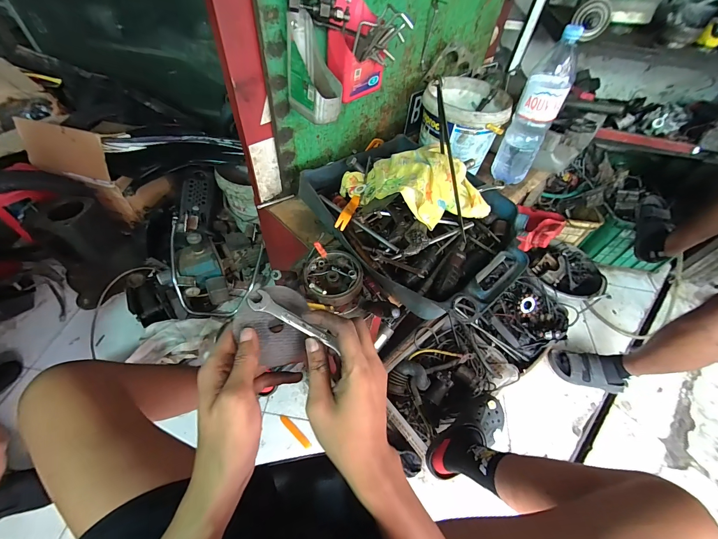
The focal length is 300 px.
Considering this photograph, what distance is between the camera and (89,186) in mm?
1257

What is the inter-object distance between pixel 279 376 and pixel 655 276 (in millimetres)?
2102

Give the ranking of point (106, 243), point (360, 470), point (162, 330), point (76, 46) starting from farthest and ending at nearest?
point (76, 46) → point (106, 243) → point (162, 330) → point (360, 470)

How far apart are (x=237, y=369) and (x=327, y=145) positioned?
23.79 inches

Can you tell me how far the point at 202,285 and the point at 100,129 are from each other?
0.80 meters

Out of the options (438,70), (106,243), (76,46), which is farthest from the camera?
(76,46)

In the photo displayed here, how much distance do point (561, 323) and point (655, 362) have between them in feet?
0.93

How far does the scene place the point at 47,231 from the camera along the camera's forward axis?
3.455 ft

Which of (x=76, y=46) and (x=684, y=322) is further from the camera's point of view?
(x=76, y=46)

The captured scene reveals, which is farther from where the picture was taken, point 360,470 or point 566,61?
point 566,61

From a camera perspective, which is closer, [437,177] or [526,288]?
[437,177]

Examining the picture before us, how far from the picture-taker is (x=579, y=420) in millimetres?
1101

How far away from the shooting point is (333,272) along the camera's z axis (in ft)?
1.85

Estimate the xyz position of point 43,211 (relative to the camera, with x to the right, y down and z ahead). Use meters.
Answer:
(-1.095, -0.201, 1.052)

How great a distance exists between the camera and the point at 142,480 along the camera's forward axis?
0.45 m

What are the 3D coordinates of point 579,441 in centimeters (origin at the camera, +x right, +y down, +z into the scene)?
(77.9, 60.6, 107.0)

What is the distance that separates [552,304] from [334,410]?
4.094ft

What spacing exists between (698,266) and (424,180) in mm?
1972

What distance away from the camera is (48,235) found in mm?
1066

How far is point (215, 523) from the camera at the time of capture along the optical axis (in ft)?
0.72

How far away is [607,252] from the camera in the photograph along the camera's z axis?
1.58 metres

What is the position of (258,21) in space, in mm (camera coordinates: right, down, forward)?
(-154, -383, 467)

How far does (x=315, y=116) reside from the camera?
20.91 inches
